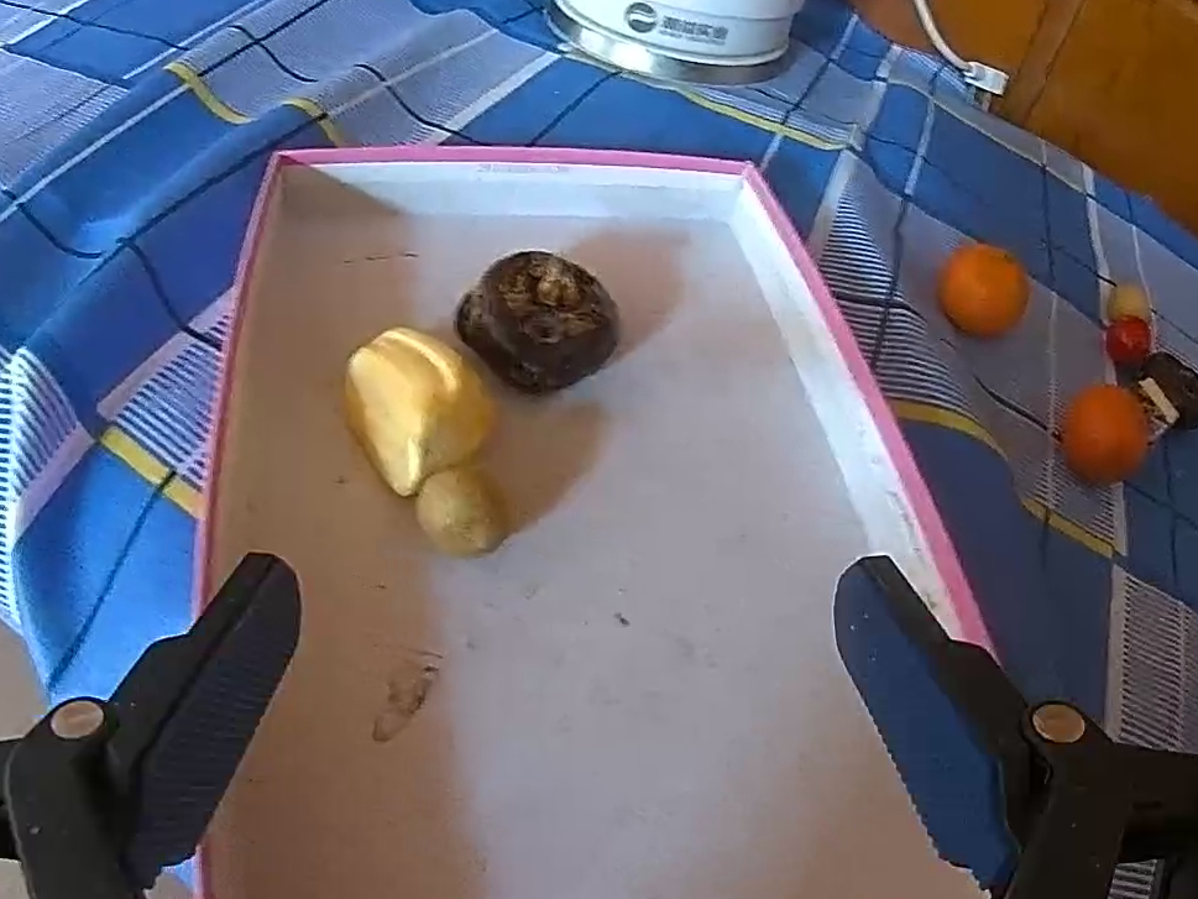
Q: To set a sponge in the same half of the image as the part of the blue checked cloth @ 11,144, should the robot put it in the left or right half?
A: left
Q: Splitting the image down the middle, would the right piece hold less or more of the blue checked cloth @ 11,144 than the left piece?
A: less
